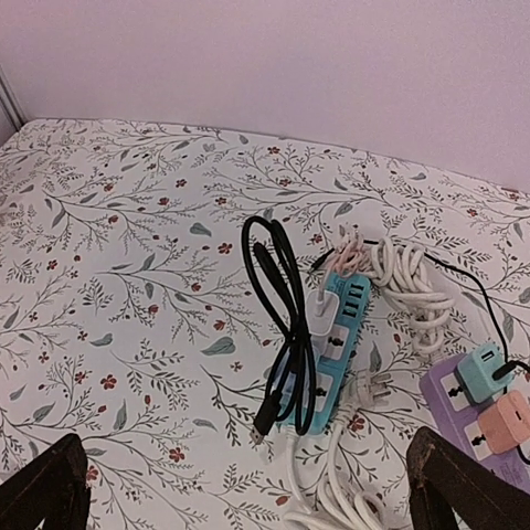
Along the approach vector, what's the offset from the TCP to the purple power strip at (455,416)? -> 4.9 inches
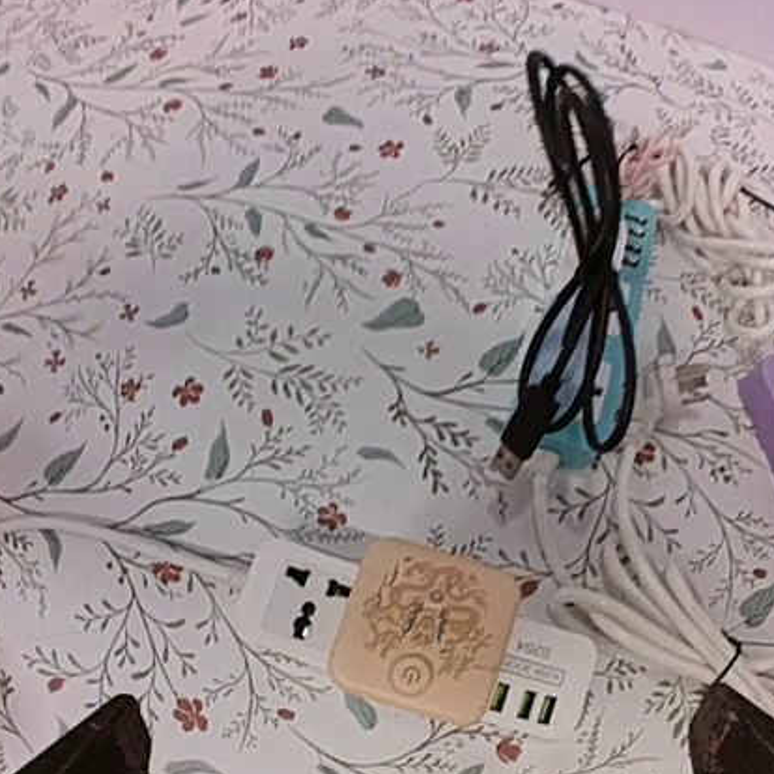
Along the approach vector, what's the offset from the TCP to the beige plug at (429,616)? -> 3.7 inches
